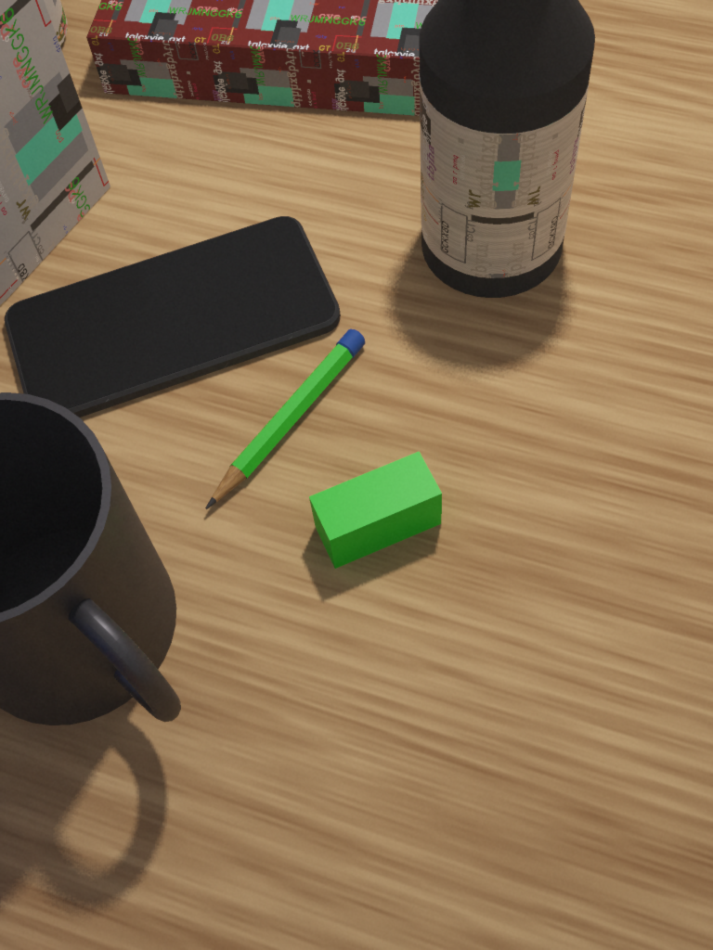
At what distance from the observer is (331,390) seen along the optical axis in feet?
1.660

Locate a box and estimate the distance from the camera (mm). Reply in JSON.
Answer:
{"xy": [264, 51], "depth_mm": 563}

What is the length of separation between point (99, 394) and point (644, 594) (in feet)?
0.834

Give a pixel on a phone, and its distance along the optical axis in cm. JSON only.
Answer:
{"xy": [172, 317], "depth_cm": 52.1}

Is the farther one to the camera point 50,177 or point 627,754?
point 50,177

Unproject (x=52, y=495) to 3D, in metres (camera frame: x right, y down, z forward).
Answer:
(-0.123, 0.008, 0.448)

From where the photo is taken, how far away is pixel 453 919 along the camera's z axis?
39.5cm

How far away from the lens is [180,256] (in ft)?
1.766

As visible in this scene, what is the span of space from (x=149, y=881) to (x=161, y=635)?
92 mm

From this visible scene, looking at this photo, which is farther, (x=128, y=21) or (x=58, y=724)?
(x=128, y=21)

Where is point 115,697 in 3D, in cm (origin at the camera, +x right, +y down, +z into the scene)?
(-9.4, 8.7, 43.1)

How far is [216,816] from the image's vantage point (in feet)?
1.368

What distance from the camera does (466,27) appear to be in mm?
413

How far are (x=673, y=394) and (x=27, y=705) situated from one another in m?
0.302

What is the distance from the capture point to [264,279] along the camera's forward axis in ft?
1.734

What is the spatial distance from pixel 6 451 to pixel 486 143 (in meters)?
0.222

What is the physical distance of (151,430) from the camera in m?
0.501

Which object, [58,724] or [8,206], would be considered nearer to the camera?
[58,724]

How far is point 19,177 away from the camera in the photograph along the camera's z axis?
1.674 feet
